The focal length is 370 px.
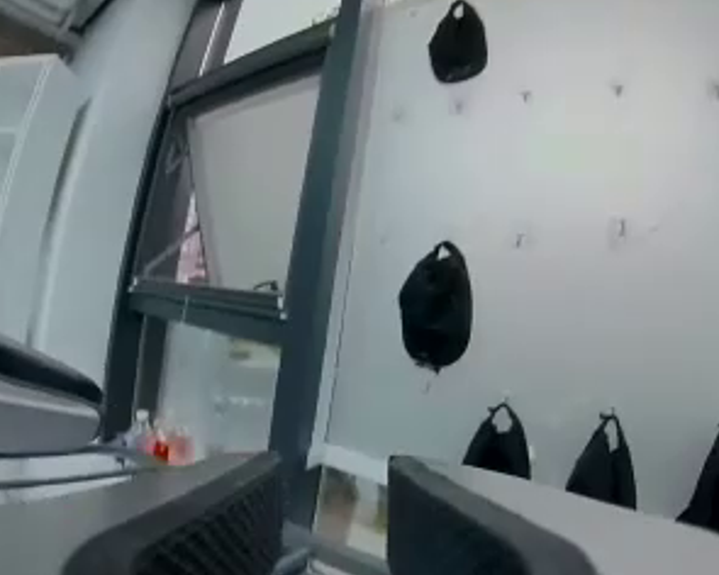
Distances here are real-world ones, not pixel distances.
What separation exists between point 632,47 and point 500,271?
559mm

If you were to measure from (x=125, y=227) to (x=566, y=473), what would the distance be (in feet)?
5.125

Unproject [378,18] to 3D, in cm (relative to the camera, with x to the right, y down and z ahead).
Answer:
(6.6, -77.1, 92.2)

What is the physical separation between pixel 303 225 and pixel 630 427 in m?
0.765

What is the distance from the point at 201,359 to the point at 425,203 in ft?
3.127

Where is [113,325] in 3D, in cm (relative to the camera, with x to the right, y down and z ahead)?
(-94.2, 15.2, 125.0)

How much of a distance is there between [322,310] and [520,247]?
430 mm

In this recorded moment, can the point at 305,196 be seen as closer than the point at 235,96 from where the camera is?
Yes

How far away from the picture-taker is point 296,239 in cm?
84.5

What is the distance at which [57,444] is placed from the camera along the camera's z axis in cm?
13.9

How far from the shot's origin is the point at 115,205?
1.230 meters

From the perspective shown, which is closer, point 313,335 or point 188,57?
point 313,335

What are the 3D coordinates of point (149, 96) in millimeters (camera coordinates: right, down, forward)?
(-860, -794, 1290)

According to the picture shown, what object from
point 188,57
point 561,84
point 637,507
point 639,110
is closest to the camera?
point 637,507

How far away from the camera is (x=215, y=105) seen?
1277 millimetres

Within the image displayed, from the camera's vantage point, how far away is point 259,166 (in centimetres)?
116.1

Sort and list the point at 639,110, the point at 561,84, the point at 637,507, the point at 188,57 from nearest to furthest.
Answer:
the point at 637,507 < the point at 639,110 < the point at 561,84 < the point at 188,57

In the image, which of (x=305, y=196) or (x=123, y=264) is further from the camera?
(x=123, y=264)

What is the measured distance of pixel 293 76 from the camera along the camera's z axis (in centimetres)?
106.7

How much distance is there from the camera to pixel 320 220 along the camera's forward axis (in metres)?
0.816

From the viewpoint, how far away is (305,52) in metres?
0.963

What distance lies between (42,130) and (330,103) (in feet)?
3.781

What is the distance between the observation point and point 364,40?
874mm
